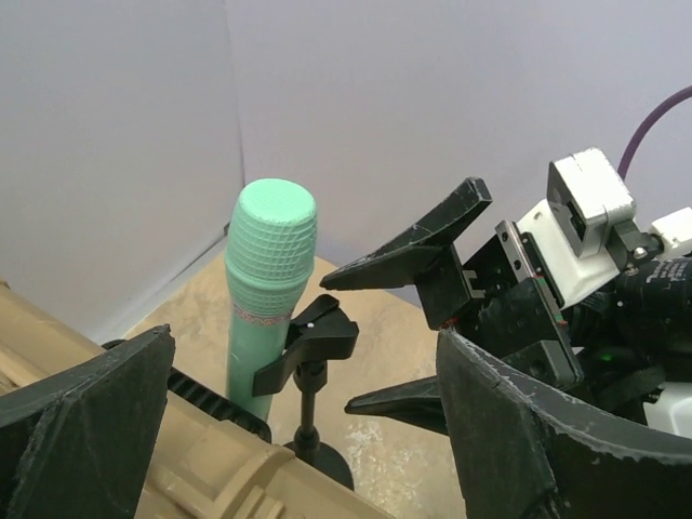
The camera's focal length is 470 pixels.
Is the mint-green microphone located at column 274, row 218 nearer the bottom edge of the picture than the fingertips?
no
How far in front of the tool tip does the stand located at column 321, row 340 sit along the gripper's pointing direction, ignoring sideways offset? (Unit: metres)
0.084 metres
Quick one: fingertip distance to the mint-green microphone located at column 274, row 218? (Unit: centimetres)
6.2 centimetres
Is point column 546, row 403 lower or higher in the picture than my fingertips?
lower
